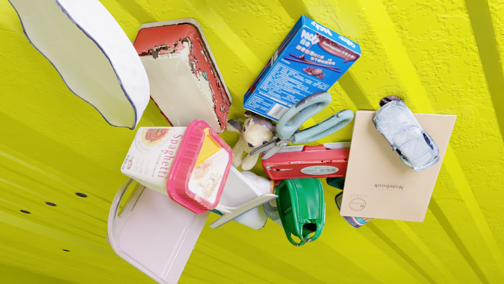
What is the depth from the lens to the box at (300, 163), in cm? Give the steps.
Edges: (261, 162), (348, 158)
Physical size parallel to the image plane ≈ 16.0 cm
Size in the image = sqrt((348 - 261)^2 + (162 - 158)^2) = 87 px
Focal length ≈ 360 px
Distance from the camera = focal length * physical size / size in the image = 360 * 16.0 / 87 = 66.2 cm
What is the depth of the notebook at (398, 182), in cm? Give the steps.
Edges: (414, 113), (397, 220)
Physical size parallel to the image plane ≈ 17.7 cm
Size in the image = sqrt((414 - 397)^2 + (220 - 113)^2) = 108 px
Distance from the camera = focal length * physical size / size in the image = 360 * 17.7 / 108 = 59.0 cm
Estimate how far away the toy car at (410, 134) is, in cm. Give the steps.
Edges: (380, 101), (430, 167)
Physical size parallel to the image plane ≈ 12.3 cm
Size in the image = sqrt((430 - 380)^2 + (167 - 101)^2) = 83 px
Distance from the camera = focal length * physical size / size in the image = 360 * 12.3 / 83 = 53.3 cm
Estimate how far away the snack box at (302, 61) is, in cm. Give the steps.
Edges: (334, 31), (269, 119)
Physical size parallel to the image plane ≈ 14.4 cm
Size in the image = sqrt((334 - 269)^2 + (119 - 31)^2) = 109 px
Distance from the camera = focal length * physical size / size in the image = 360 * 14.4 / 109 = 47.6 cm
